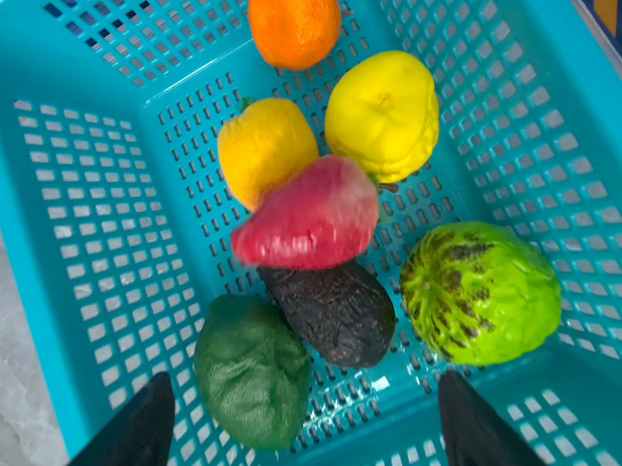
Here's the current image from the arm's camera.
| teal basket (x, y) | 39,268 |
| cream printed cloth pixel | Not in view. |
| blurred red fruit position in the image | 307,214 |
| pixel of the orange fruit | 294,15 |
